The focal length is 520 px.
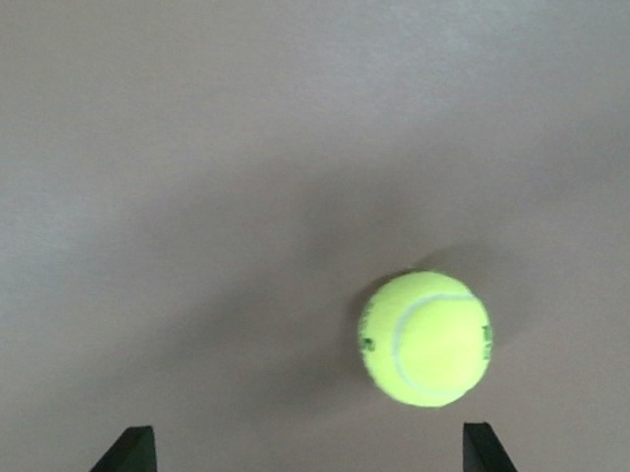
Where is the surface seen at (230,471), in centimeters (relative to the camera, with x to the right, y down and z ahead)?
(-5.4, 15.1, 33.5)

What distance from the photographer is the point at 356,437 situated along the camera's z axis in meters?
0.322

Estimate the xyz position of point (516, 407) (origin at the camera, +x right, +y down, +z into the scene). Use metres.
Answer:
(0.122, 0.105, 0.308)

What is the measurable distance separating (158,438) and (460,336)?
0.681 ft

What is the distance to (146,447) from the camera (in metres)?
0.144

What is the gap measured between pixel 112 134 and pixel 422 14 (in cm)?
17.7

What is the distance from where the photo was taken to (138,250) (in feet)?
1.003

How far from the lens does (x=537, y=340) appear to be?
0.976ft

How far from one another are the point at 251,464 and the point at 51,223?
0.625 ft

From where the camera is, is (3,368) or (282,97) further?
(3,368)

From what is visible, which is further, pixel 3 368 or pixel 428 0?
pixel 3 368

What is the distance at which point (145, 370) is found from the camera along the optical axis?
0.324 m

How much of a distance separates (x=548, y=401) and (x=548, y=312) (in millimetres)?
58

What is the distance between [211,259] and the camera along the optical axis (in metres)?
0.303

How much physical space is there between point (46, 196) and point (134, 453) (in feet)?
0.699

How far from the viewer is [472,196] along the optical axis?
0.923 feet

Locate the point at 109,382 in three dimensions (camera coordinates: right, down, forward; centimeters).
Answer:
(-12.6, 9.1, 32.8)

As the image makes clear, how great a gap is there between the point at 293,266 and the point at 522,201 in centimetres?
13.2

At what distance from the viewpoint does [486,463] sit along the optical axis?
12.1 cm

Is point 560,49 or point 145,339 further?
point 145,339

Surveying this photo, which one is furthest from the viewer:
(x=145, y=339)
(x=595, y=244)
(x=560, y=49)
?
(x=145, y=339)

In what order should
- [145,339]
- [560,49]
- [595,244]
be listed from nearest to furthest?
[560,49] < [595,244] < [145,339]

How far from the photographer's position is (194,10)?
0.272 meters
